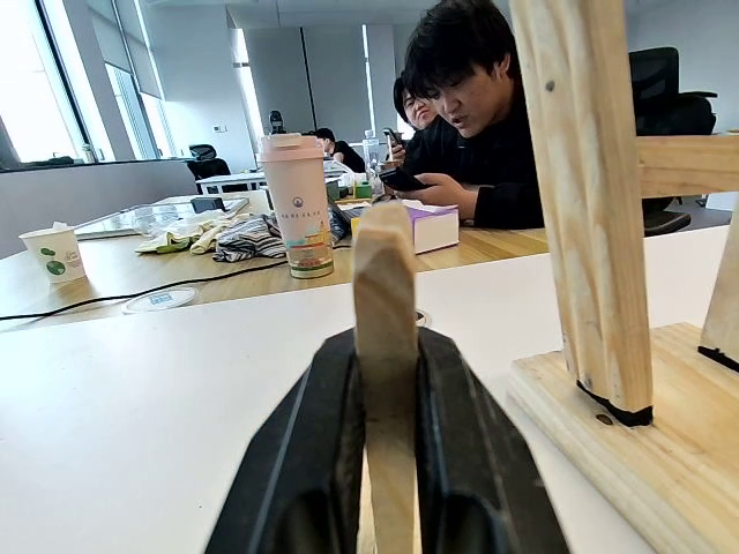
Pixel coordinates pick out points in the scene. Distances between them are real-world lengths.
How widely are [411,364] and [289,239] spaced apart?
414mm

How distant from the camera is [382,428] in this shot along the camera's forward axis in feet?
0.260

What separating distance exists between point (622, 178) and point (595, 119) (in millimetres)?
21

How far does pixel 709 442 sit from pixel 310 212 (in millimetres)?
418

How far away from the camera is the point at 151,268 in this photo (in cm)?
53.9

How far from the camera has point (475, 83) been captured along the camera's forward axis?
2.177ft

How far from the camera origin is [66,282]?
0.508 metres

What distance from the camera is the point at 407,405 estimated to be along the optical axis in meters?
0.077

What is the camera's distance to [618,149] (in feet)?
0.364

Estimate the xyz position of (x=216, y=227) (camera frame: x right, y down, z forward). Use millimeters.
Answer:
(-309, -143, 660)

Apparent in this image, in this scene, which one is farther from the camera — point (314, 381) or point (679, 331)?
point (679, 331)

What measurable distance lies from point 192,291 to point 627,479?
0.453 metres

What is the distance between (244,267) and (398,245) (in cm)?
49.8

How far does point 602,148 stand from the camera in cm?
11.2

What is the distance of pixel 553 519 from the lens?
52mm

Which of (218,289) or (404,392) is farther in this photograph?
(218,289)

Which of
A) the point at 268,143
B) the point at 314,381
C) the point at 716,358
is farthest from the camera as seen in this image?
the point at 268,143

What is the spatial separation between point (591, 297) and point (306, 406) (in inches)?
4.69

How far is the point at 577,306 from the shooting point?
0.140 meters

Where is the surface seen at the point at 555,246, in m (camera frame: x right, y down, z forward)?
(0.070, -0.023, 0.140)

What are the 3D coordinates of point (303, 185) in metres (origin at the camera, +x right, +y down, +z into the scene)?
(-0.096, -0.147, 0.433)

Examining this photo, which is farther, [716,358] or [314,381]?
[716,358]

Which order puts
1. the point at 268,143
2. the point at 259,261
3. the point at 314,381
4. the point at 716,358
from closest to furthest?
the point at 314,381
the point at 716,358
the point at 268,143
the point at 259,261
